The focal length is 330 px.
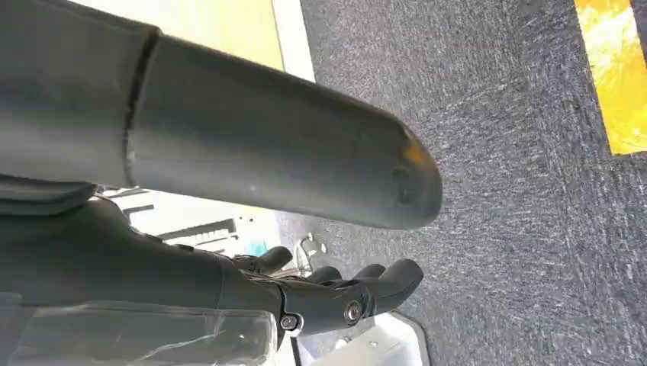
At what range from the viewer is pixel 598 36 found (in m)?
0.463

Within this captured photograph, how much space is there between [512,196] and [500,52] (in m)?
0.271

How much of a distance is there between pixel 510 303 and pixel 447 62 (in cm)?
53.3

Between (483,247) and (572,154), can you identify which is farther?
(483,247)

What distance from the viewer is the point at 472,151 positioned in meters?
0.704

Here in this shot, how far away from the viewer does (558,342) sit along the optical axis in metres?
0.608

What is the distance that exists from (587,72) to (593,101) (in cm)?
4.3

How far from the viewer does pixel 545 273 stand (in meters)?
0.603

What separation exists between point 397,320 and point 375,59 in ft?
2.720

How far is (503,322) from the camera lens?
0.716 meters

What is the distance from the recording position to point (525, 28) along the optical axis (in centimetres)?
55.2

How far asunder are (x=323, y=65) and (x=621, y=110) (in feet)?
3.118

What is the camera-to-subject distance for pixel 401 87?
0.869 meters

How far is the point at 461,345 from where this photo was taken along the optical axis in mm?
852

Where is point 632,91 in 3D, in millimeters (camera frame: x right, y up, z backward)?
(415, 127, -441)

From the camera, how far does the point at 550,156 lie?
554mm

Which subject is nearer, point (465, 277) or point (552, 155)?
point (552, 155)

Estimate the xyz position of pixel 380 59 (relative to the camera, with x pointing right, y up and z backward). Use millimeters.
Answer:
(158, 353, -925)

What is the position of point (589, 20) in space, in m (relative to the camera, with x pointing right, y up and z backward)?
(0.381, 0.237, -0.469)

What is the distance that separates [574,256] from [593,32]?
35.2 centimetres
